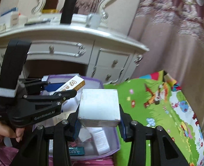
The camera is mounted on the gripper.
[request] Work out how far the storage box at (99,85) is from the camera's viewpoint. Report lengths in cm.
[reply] 40.8 centimeters
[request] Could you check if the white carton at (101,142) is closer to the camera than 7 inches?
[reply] no
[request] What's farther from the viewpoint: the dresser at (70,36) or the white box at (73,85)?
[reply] the dresser
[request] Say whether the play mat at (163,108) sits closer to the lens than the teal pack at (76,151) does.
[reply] no
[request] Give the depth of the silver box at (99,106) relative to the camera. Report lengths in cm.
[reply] 9.4 centimeters
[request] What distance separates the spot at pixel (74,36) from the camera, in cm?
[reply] 38.2 centimeters
